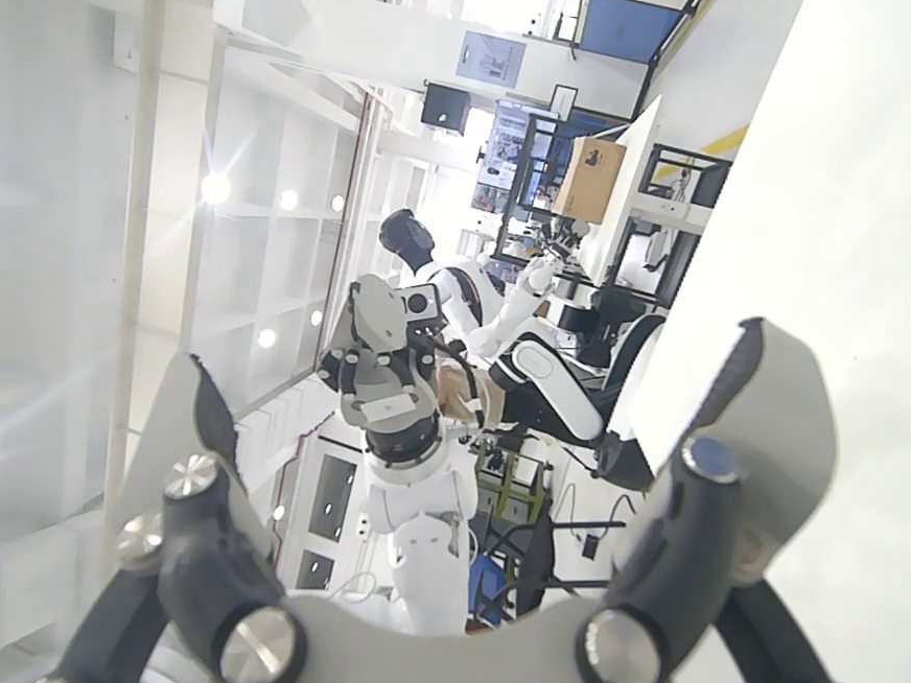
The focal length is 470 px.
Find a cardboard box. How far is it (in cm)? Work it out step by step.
Position in the image: (597, 160)
Edges: (577, 219), (602, 139)
Span in pixels = √((602 - 577)² + (219 - 139)²) = 84 px
Actual span ≈ 29.1 cm
Distance = focal length × actual span / span in pixels = 470 × 29.1 / 84 = 162.8 cm
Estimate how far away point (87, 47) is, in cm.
311.4
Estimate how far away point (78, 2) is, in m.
2.974
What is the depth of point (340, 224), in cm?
612.5
